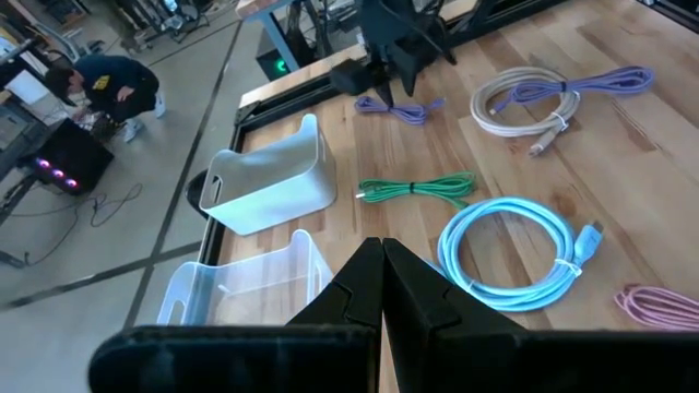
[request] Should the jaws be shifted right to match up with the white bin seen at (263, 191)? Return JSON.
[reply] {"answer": false}
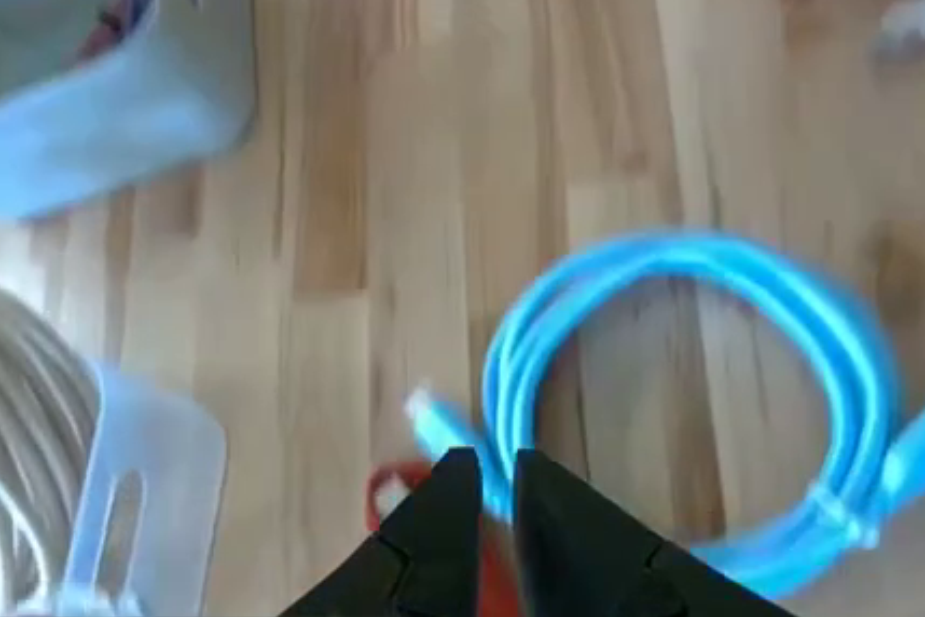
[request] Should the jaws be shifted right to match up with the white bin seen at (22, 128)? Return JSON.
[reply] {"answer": false}
